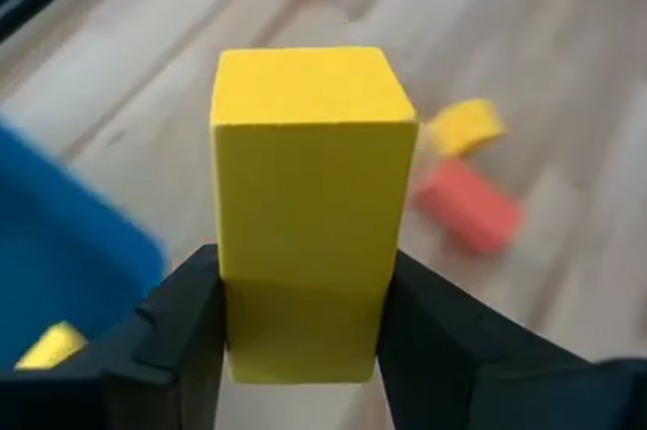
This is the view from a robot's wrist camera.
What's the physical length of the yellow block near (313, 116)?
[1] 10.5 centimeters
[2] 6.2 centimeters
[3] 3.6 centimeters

2

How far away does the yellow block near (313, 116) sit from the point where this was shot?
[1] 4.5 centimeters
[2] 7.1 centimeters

2

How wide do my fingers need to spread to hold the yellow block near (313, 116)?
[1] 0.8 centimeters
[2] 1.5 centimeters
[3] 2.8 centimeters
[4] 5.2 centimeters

3

